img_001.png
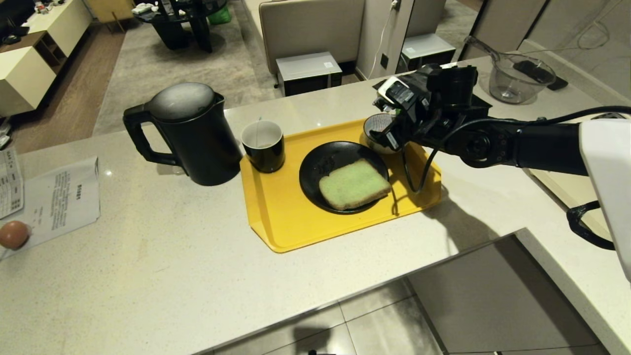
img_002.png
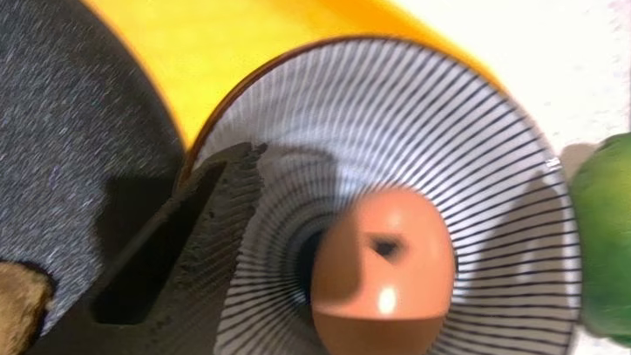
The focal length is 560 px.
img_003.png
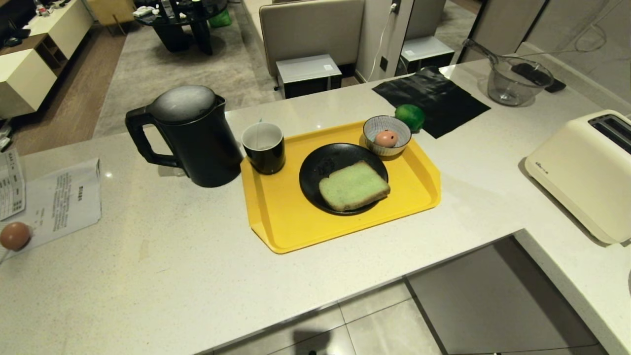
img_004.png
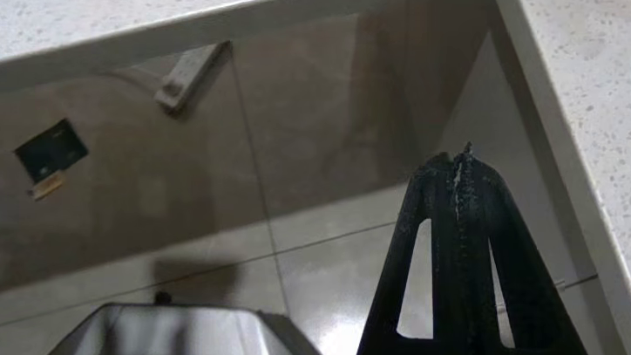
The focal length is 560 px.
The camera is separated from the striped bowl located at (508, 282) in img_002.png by 16.5cm.
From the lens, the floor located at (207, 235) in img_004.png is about 122.5cm away.
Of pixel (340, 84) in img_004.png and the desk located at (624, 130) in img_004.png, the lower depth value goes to the desk located at (624, 130) in img_004.png.
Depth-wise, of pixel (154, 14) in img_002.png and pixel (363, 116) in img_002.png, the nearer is pixel (363, 116) in img_002.png.
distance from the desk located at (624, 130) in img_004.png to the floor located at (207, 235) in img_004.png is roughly 99.7cm
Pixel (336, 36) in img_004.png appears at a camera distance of 129.0cm.
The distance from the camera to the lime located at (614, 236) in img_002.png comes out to 18.9cm.
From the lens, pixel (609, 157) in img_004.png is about 33.0cm away.
